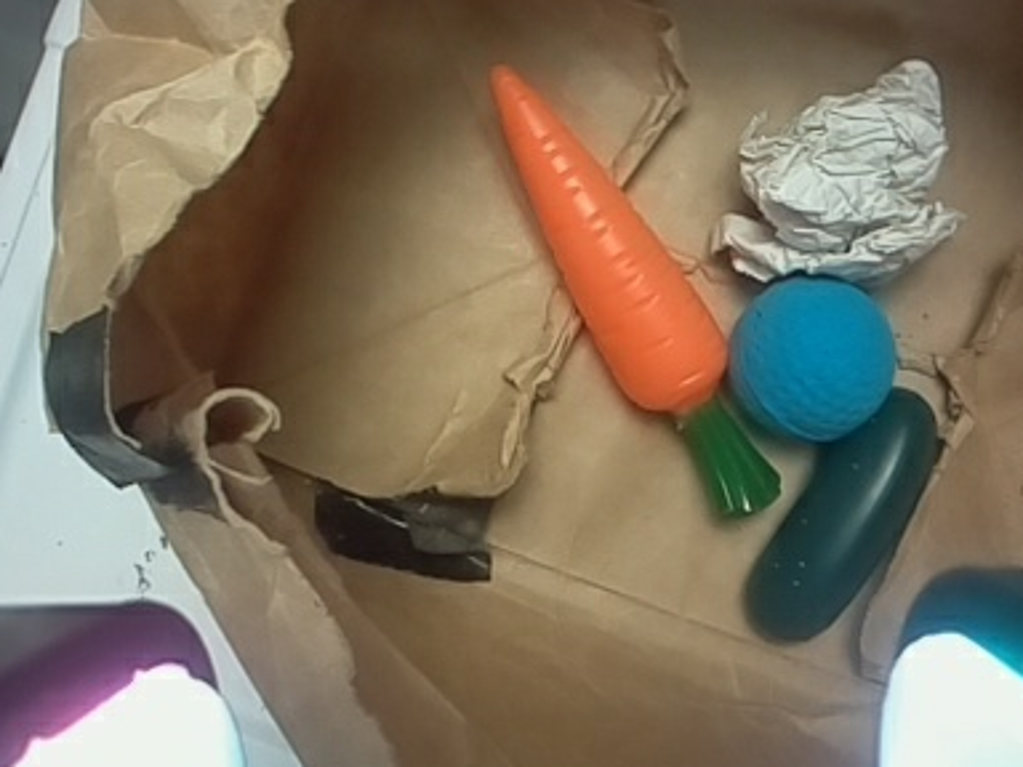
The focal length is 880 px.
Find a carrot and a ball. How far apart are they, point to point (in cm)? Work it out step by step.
Carrot: pixel (616, 254), depth ≈ 20.6 cm
Ball: pixel (811, 360), depth ≈ 19.9 cm
Gap in the image plane ≈ 5.0 cm
Depth gap = 20.6 − 19.9 = 0.7 cm
Distance = √(gap in the image plane² + depth gap²) = √(5.0² + 0.7²) = 5.0 cm
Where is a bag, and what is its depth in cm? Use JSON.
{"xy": [416, 576], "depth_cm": 22.8}
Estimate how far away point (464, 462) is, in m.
0.220
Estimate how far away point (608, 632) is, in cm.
22.5
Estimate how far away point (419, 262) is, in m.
0.233
